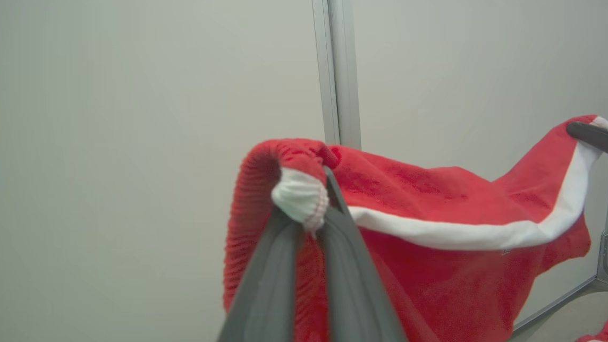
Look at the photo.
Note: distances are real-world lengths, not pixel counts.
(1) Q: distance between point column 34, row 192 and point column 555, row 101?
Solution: Somewhere around 101.4 centimetres.
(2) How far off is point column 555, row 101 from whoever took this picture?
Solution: 59.9 centimetres or so.
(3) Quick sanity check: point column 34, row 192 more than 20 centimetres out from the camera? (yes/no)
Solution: Yes.
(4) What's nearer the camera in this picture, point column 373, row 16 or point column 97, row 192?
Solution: Point column 97, row 192 is in front.
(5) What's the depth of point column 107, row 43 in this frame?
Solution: It's 31.3 centimetres away.
